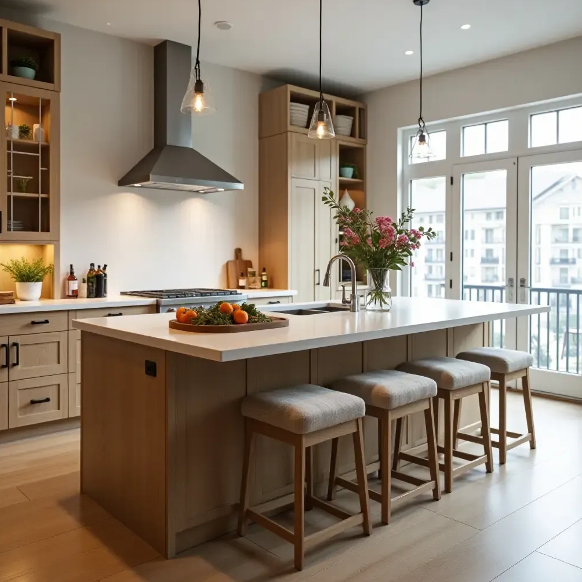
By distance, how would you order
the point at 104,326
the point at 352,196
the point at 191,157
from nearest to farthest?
the point at 104,326
the point at 191,157
the point at 352,196

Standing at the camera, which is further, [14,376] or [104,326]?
[14,376]

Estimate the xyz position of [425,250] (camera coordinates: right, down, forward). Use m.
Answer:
(1.39, -0.42, 6.14)

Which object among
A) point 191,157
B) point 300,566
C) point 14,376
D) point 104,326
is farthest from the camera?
point 191,157

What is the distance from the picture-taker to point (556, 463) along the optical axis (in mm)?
3509

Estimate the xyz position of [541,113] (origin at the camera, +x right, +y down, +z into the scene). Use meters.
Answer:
(2.20, -1.56, 5.19)

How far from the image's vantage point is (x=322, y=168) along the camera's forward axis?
6.00 m

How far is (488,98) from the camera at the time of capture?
17.8 ft

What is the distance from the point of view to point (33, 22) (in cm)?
446

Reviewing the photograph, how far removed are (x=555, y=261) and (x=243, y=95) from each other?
329 centimetres

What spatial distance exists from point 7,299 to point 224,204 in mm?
2299

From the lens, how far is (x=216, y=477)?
2604mm

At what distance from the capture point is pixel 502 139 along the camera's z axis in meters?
5.45

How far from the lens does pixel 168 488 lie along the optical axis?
2417 mm

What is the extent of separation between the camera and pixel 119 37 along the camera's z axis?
493cm

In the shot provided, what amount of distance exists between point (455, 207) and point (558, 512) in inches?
139

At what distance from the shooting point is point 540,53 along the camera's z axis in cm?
507

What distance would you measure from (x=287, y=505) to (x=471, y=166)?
3982 millimetres

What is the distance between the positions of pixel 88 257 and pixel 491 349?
3184 mm

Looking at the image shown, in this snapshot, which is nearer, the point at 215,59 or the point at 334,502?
the point at 334,502

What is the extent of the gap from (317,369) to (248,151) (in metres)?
3.46

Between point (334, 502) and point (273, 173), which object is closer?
point (334, 502)

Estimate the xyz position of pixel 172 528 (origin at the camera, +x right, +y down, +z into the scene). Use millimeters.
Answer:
(-486, 972, 2435)
